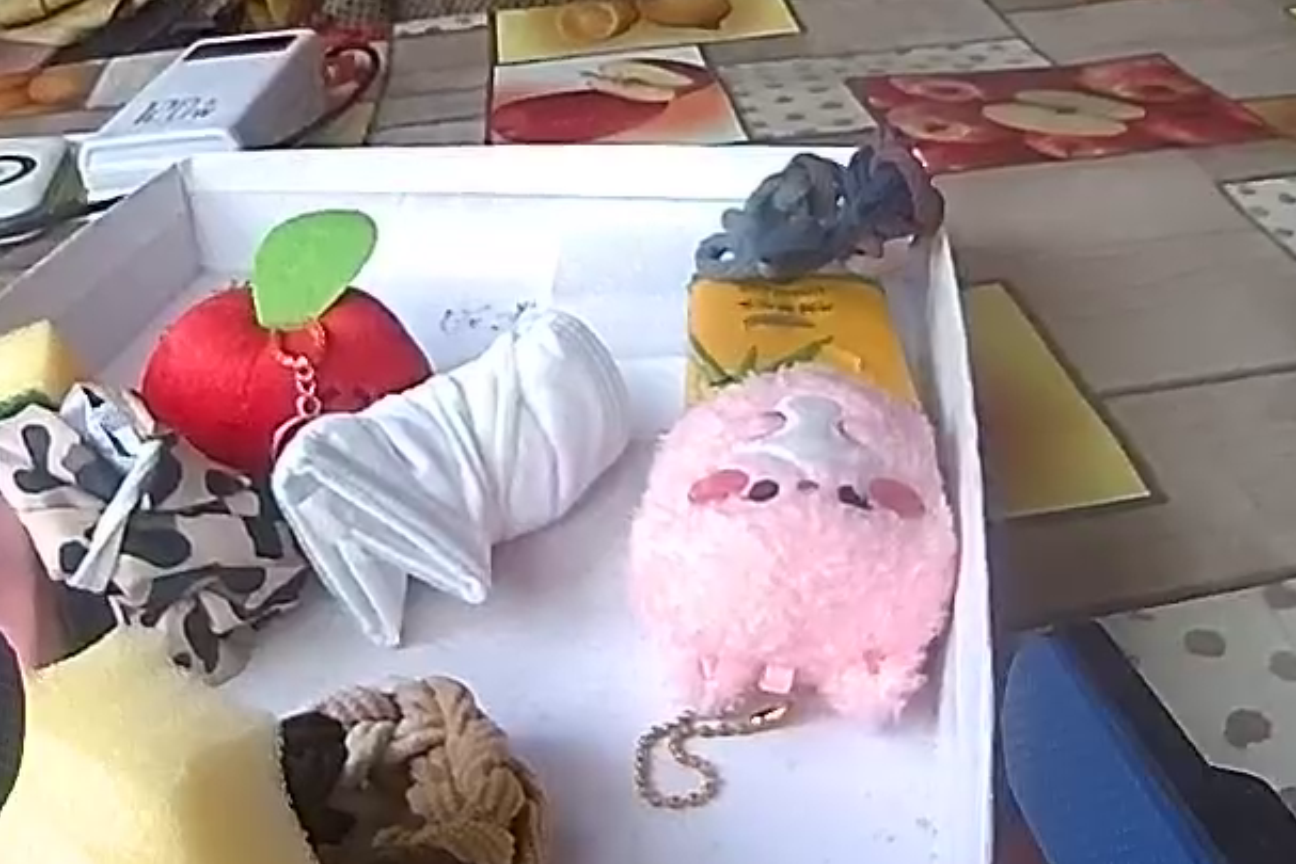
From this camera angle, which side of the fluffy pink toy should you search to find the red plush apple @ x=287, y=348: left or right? left
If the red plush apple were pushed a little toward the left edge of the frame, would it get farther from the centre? yes
